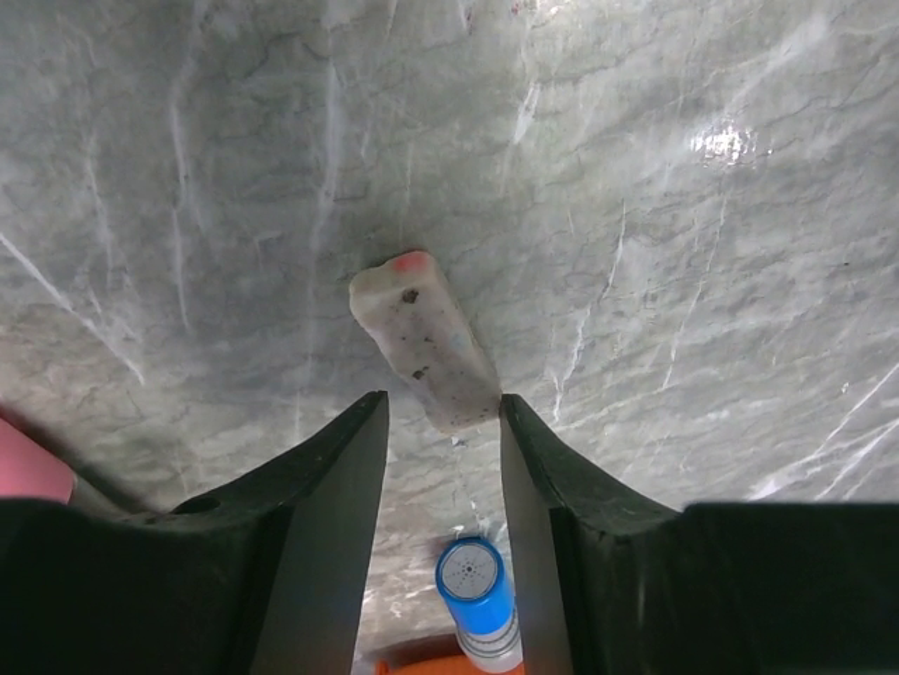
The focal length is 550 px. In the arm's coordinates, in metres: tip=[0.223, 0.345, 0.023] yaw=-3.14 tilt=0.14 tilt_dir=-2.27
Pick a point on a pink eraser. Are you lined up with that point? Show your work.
Pink eraser: pixel (33, 471)
Spot straight below the gripper: (440, 402)
Offset right in the image ≈ -0.110 m
Offset up in the image ≈ -0.010 m
Image right, in the arm's axes = (cos(yaw), sin(yaw)) = (cos(-3.14), sin(-3.14)) = (-1.000, -0.002)
Image up, in the arm's axes = (-sin(yaw), cos(yaw)) = (0.002, -1.000)
Move = offset right × image right + offset up × image up = -0.110 × (-1.000, -0.002) + (-0.010) × (0.002, -1.000) = (0.110, 0.010) m
Goal = tip + move = (0.223, 0.345) + (0.110, 0.010) = (0.333, 0.355) m
Distance to move = √(0.110² + 0.010²) = 0.110 m
Lined up (within 0.02 m)? 0.110 ≥ 0.02, so no
